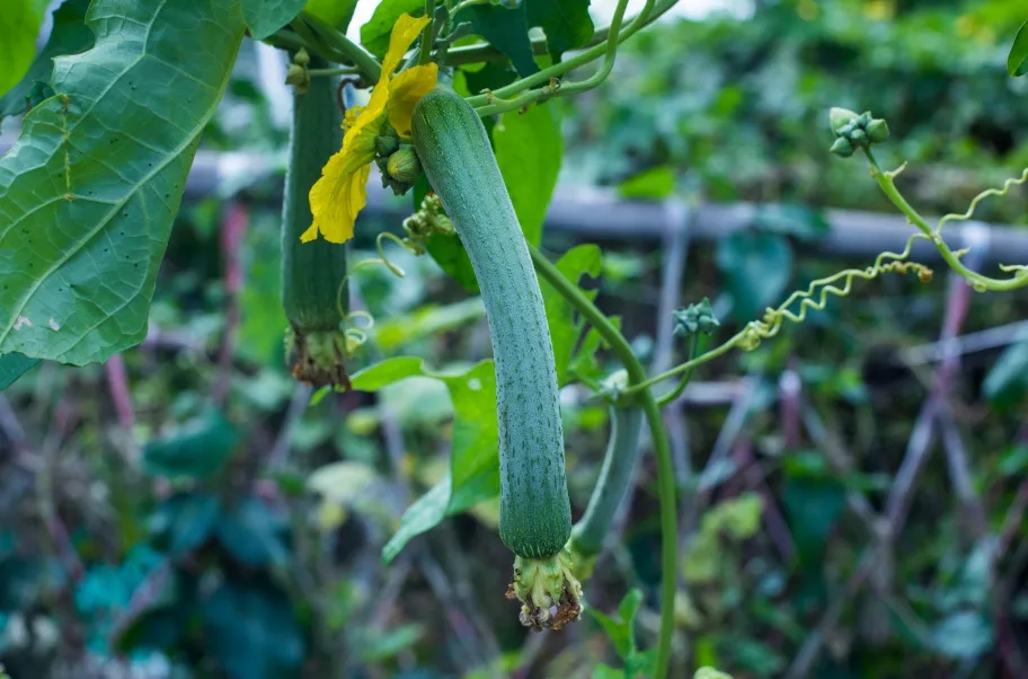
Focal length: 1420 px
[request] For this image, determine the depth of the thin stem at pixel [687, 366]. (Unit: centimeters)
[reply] 73.5 cm.
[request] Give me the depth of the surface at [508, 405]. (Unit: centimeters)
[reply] 55.8 cm.
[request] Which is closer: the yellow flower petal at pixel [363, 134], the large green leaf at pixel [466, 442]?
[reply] The yellow flower petal.
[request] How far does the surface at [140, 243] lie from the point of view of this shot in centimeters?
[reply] 60.6 cm.
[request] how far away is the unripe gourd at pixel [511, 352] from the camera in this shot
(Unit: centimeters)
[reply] 55.8 cm.
